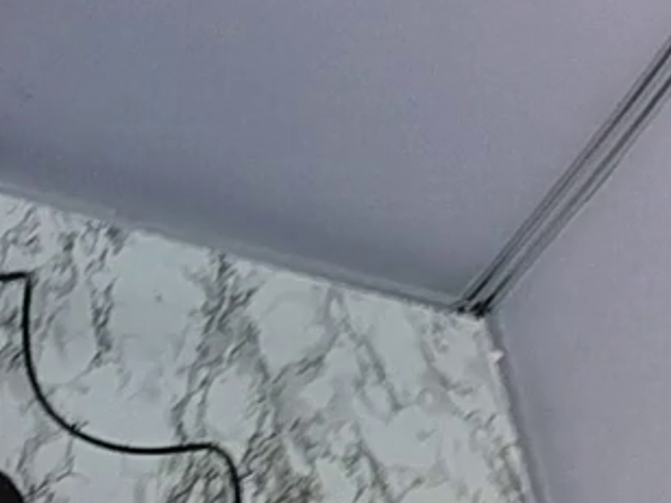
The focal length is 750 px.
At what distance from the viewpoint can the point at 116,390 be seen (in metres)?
0.632

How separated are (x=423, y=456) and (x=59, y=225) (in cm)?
44.1

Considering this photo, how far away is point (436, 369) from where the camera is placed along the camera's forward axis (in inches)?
33.41

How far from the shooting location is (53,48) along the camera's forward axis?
68.8 centimetres

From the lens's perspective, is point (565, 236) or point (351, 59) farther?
point (565, 236)

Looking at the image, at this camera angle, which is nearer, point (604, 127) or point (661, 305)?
point (661, 305)

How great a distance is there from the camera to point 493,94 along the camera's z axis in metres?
0.800

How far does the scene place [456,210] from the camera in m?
0.911

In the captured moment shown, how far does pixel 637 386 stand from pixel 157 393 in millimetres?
477

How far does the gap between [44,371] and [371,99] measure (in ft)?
1.405

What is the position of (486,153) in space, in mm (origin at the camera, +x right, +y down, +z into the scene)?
(176, -113, 858)

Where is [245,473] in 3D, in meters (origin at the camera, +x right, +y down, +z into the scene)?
(-0.077, 0.195, 0.637)

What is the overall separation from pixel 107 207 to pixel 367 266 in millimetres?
332

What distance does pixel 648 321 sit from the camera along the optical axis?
739 mm

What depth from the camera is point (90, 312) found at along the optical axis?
67.7cm

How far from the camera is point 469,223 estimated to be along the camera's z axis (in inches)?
36.58

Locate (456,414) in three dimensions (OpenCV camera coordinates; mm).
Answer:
(135, 179, 812)

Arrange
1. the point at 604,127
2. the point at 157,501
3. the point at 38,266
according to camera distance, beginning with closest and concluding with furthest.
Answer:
1. the point at 157,501
2. the point at 38,266
3. the point at 604,127

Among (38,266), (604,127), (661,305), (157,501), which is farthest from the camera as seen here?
(604,127)

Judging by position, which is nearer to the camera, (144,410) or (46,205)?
(144,410)

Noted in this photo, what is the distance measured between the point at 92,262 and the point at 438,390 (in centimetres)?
39.9

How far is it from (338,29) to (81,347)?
391 mm

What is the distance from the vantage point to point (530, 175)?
0.888 meters
